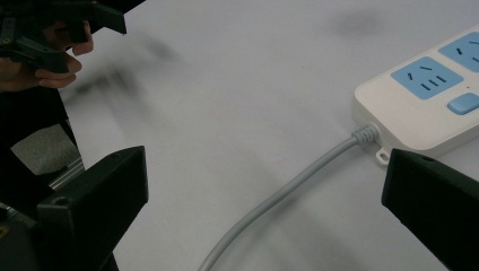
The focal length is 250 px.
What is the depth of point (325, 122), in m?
0.220
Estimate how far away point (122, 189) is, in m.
0.075
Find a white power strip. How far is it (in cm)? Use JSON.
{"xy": [418, 101], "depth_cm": 17.5}
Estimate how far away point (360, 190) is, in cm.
18.0
